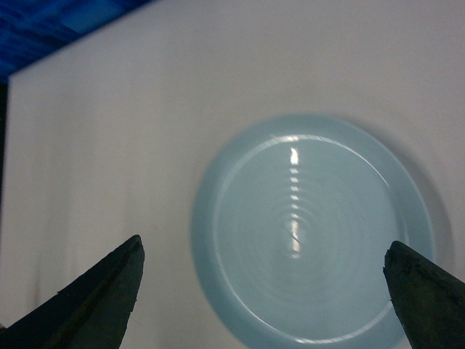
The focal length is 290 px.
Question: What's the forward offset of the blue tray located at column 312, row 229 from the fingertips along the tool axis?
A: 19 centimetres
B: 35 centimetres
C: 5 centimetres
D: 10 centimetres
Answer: D

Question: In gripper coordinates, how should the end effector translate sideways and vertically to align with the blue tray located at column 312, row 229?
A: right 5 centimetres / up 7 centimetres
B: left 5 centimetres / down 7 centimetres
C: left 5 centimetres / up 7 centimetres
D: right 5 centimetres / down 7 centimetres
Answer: D

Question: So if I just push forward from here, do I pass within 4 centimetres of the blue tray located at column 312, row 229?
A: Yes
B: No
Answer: B

